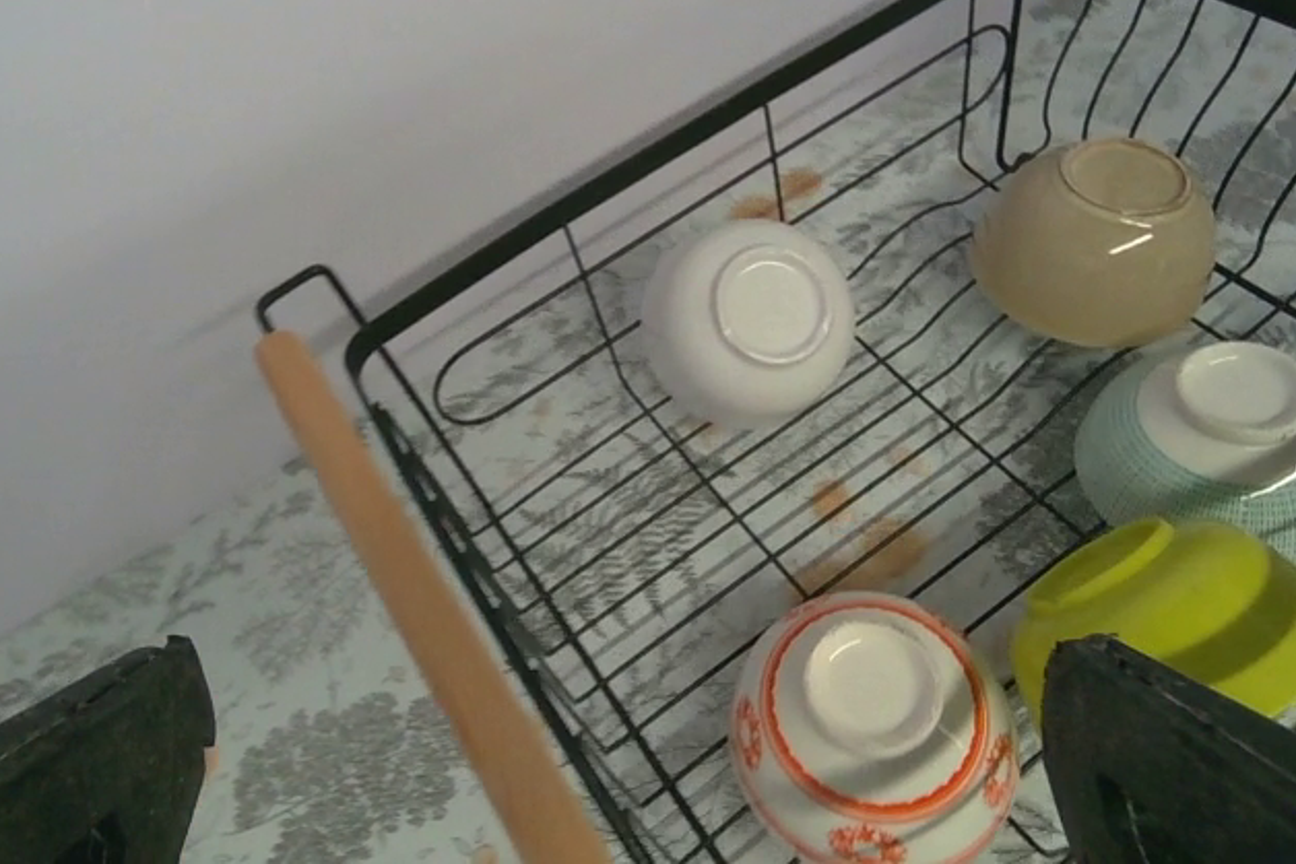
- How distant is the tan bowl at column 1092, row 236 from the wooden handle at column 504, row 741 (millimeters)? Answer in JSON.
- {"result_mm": 361}
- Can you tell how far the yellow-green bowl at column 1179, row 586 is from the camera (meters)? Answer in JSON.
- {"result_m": 0.288}
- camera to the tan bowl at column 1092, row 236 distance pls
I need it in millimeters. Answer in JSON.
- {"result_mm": 423}
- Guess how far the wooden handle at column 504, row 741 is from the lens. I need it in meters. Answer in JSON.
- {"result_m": 0.228}
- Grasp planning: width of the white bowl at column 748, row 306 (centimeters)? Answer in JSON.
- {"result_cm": 10.7}
